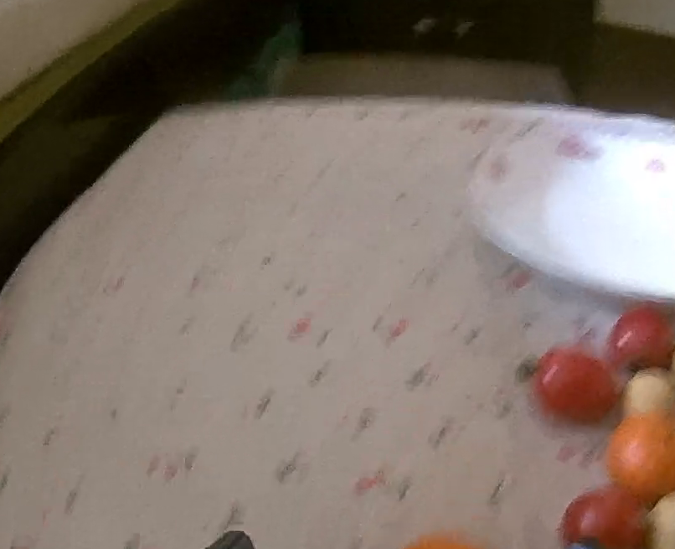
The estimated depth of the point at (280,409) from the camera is 246 millimeters.
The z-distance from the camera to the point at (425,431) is 235 millimeters.
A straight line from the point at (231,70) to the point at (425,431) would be 671 millimeters long.
